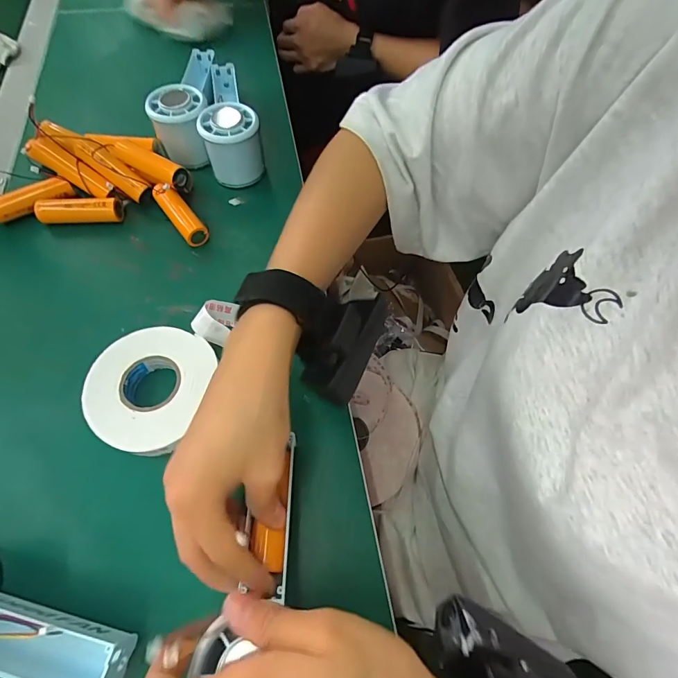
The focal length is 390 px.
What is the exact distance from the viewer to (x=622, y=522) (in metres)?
0.19

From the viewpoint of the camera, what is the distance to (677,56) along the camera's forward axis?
15.7 cm

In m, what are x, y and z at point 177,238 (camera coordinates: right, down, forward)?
(-0.153, -0.095, 0.366)

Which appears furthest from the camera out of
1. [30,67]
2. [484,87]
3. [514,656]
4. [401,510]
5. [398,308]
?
[398,308]

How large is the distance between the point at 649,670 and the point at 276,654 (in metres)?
0.20

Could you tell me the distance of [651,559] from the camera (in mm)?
177

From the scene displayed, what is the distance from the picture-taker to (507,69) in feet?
0.69

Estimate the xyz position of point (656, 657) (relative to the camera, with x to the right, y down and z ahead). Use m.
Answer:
(0.170, 0.171, 0.208)

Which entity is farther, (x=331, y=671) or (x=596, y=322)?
(x=596, y=322)

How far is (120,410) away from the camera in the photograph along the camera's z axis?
0.28 metres

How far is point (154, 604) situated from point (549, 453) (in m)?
0.26

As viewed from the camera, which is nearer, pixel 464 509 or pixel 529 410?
pixel 529 410

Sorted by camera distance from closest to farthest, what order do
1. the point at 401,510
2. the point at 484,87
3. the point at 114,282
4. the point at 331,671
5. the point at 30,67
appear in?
1. the point at 331,671
2. the point at 484,87
3. the point at 114,282
4. the point at 401,510
5. the point at 30,67

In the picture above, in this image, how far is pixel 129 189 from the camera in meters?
0.37

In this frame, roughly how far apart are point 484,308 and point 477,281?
30 mm

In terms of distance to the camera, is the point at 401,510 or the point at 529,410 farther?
the point at 401,510

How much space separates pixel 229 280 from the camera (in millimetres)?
365

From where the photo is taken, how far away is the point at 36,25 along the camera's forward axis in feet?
1.75

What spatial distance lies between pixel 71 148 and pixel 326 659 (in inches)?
17.70

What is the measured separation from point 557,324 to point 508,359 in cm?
3.9

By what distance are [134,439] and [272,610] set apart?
15.1cm

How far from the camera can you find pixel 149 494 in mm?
273

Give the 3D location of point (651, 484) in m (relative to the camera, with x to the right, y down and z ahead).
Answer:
(0.147, 0.069, 0.183)
